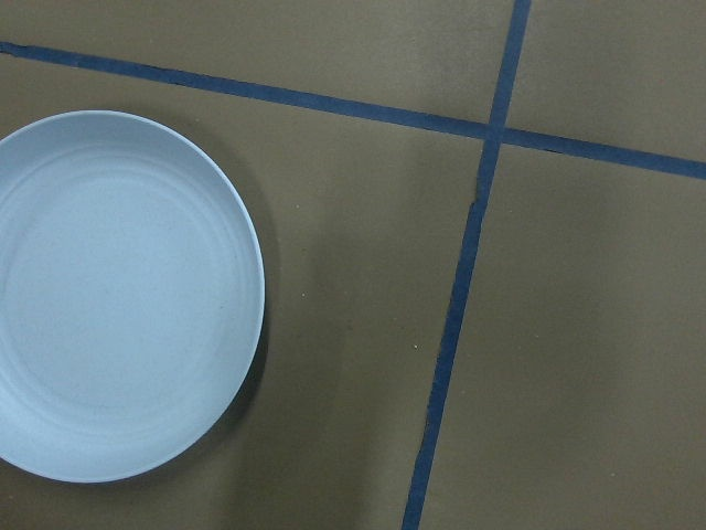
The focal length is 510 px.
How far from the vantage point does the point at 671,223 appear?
0.31 meters

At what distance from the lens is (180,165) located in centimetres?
32.7

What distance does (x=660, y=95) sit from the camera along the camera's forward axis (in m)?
0.31

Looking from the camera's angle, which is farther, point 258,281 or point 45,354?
point 45,354

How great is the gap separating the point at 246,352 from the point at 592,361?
211mm

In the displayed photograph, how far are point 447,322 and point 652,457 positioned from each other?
14.4 centimetres

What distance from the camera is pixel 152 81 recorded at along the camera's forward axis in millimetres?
346

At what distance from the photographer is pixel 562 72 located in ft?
1.05

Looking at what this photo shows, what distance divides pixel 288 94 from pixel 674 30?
245mm

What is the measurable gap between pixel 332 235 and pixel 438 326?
8.8 cm

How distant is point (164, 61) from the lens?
13.63 inches

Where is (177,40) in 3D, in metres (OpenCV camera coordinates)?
(-0.120, -0.151, 0.346)

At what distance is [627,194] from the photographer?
312mm

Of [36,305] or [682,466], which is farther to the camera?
[36,305]

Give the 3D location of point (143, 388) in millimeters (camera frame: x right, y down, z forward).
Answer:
(-136, 80, 329)

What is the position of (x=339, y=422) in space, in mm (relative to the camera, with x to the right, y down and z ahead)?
(-10, 100, 322)

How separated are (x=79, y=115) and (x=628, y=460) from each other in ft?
1.30

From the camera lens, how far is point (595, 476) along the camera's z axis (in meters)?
0.30

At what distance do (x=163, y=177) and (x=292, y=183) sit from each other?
3.32 inches

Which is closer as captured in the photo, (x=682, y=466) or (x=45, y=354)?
(x=682, y=466)

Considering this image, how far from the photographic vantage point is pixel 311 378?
325 mm
